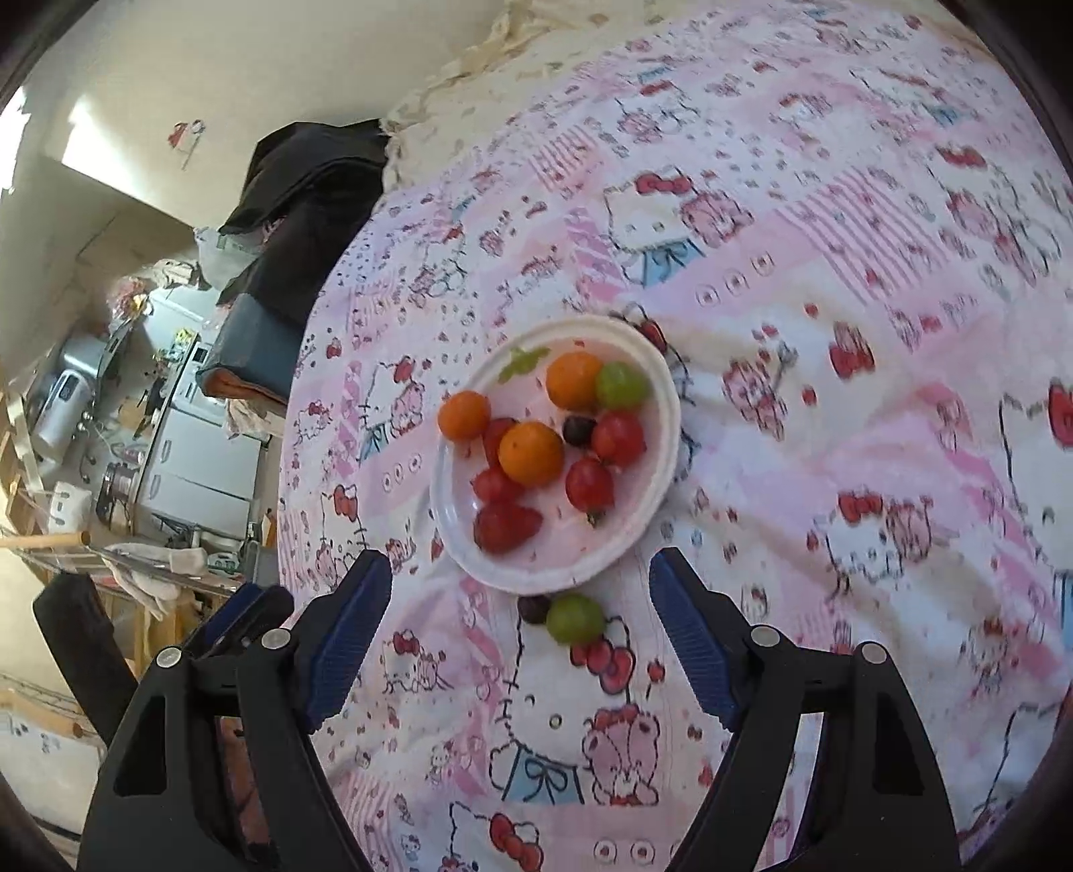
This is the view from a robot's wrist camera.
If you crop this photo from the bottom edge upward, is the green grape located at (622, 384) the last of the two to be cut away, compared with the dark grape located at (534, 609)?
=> yes
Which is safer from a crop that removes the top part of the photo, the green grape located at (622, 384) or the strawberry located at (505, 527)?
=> the strawberry
